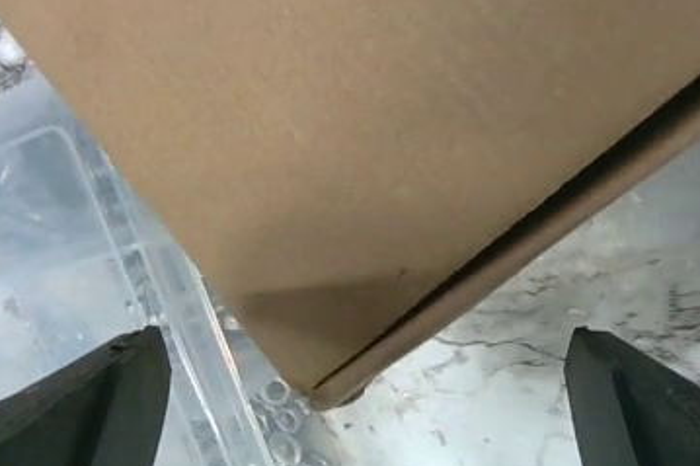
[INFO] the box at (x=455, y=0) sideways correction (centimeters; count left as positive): -1.6
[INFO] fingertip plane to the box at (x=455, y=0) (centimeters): 2.8
